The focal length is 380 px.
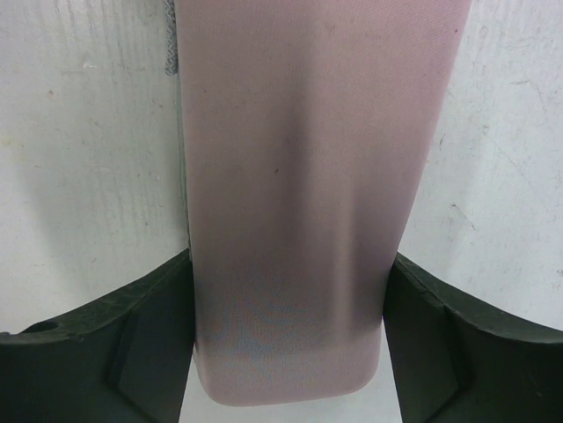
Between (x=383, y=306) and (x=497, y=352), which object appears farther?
(x=383, y=306)

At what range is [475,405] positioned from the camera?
6.8 cm

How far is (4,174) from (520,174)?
0.212m

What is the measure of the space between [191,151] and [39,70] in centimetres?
7.0

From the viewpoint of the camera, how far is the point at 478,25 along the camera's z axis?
13.7 cm

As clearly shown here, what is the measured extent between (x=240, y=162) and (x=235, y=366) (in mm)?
72

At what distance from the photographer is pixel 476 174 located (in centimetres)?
16.7

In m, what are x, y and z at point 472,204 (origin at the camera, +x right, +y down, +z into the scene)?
(0.090, -0.003, 0.175)

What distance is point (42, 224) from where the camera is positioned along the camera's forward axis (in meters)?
0.150

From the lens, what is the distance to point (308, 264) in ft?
0.362

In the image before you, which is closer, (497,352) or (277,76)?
(497,352)

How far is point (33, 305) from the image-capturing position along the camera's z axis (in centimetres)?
16.6

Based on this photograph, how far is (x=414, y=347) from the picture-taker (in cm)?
10.2

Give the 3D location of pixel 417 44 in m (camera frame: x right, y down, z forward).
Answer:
(0.031, -0.038, 0.085)

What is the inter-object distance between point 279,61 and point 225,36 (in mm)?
12

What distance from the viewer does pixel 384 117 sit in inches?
3.63

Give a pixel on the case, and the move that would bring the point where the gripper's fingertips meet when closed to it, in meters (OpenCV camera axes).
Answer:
(307, 159), offset (0.003, -0.031, -0.055)

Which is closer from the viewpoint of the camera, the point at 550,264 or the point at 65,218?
the point at 65,218
